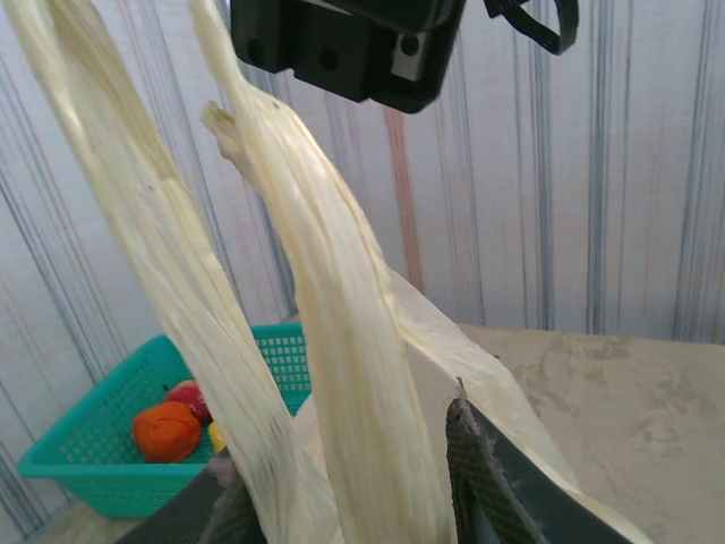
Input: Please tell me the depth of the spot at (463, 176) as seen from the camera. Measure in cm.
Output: 70.7cm.
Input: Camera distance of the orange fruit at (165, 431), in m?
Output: 0.521m.
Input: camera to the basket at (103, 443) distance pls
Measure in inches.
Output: 20.6in.
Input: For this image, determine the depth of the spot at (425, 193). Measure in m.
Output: 0.749m.
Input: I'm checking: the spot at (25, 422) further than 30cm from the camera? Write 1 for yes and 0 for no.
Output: 1
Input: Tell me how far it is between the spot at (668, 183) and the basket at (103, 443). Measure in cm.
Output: 79.4cm.
